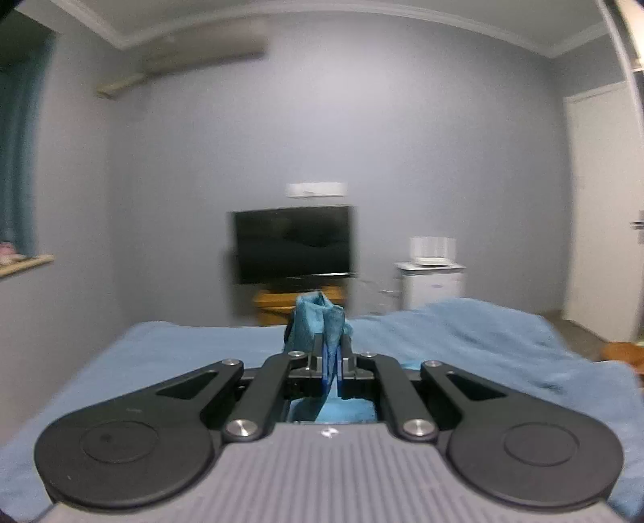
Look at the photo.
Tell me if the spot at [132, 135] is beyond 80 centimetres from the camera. Yes
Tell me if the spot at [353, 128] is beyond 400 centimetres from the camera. No
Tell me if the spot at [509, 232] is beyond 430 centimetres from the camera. No
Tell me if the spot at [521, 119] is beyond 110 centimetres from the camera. Yes
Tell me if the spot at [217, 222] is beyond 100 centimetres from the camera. Yes
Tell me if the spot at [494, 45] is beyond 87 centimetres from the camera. Yes
